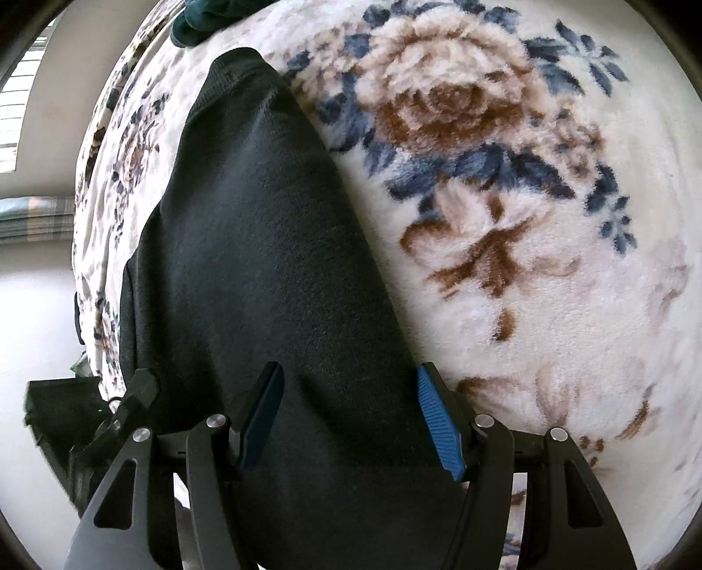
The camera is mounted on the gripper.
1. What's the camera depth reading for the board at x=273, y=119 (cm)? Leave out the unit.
Not visible.
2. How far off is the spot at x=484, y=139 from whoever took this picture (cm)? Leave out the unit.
10.0
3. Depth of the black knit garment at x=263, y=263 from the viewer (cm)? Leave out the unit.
13.9
